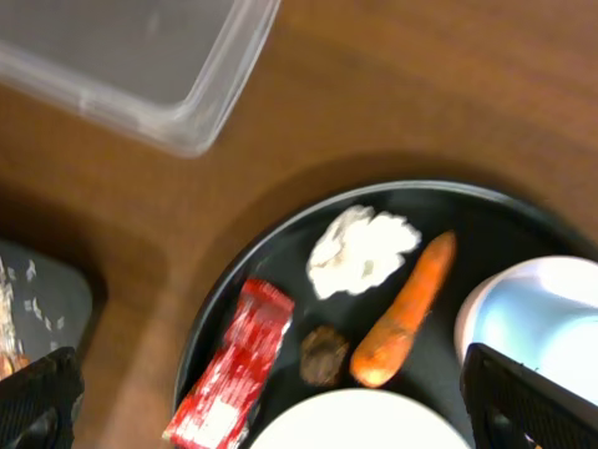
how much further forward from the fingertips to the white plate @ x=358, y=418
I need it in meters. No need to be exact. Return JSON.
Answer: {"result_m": 0.13}
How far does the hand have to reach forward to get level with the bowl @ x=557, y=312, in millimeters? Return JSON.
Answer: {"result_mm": 128}
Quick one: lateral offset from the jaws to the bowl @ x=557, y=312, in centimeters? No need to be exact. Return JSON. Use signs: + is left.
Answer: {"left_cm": -17}
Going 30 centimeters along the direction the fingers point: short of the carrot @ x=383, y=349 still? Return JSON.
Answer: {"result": false}
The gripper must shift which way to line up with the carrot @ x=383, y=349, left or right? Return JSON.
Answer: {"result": "right"}
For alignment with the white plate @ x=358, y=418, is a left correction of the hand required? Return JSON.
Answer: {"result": false}
